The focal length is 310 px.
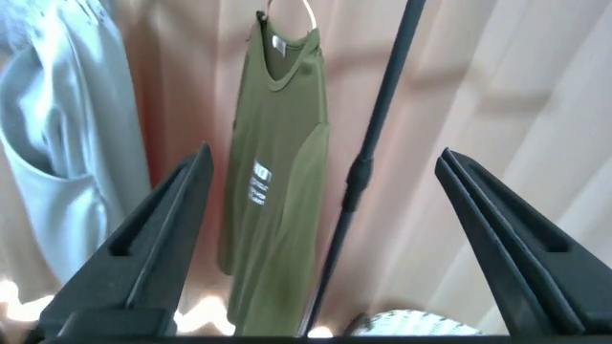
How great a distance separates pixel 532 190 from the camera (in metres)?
0.744

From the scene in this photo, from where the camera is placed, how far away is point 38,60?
0.799 feet

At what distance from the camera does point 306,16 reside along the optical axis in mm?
562

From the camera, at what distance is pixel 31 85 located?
0.241 m

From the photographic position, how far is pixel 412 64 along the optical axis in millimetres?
610

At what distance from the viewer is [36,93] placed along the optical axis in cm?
24.4

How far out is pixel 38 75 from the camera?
9.60 inches
